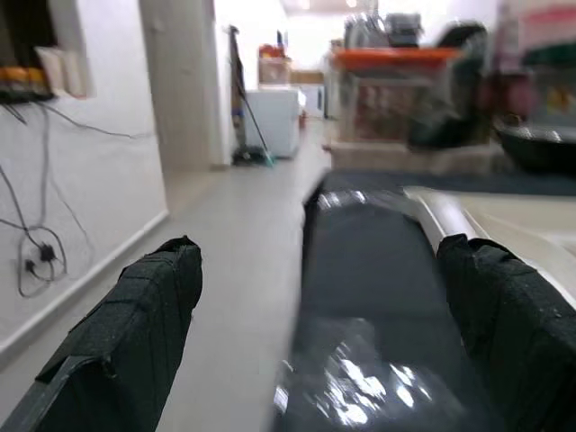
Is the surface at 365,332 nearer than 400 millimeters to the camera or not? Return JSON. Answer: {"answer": true}
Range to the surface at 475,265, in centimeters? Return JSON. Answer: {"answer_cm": 8.5}
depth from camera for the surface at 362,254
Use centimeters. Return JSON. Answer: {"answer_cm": 43.7}
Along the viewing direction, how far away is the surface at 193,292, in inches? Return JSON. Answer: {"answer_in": 3.9}
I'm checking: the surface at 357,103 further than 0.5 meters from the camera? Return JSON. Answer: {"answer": true}
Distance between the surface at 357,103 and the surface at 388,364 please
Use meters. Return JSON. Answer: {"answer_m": 0.917}
